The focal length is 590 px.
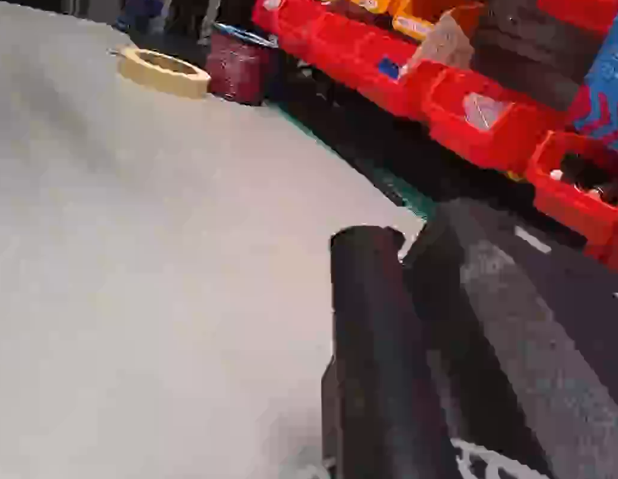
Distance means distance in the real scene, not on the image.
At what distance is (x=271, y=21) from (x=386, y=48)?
0.255m

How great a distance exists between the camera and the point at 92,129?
1.768 feet

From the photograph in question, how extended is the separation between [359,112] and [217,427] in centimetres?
67.1

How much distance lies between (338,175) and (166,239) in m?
0.311

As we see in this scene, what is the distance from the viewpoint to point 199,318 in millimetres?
327

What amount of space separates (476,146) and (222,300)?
33.8 centimetres

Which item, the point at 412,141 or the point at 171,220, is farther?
the point at 412,141

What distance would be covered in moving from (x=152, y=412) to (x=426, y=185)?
1.833 ft

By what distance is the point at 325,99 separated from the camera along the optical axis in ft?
2.996

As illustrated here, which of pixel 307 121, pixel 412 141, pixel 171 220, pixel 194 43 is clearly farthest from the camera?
pixel 194 43

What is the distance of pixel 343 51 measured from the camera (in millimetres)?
764

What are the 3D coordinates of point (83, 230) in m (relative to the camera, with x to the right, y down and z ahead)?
(-0.140, -0.006, 0.375)

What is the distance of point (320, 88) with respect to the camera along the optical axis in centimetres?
93.3

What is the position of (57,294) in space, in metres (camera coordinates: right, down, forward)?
(-0.129, 0.027, 0.307)

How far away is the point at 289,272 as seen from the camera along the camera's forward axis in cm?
41.3

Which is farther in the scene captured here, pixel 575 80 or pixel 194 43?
pixel 194 43

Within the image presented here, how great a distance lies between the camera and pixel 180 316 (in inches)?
12.72

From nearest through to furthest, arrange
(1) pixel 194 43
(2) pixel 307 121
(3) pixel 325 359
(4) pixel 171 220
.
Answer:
(3) pixel 325 359
(4) pixel 171 220
(2) pixel 307 121
(1) pixel 194 43

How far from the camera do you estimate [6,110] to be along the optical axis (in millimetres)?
519

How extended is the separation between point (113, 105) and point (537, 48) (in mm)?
508

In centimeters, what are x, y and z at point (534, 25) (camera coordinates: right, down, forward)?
(28.3, -28.0, 71.8)

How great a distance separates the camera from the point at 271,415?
0.271 metres

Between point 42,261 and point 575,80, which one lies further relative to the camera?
point 575,80
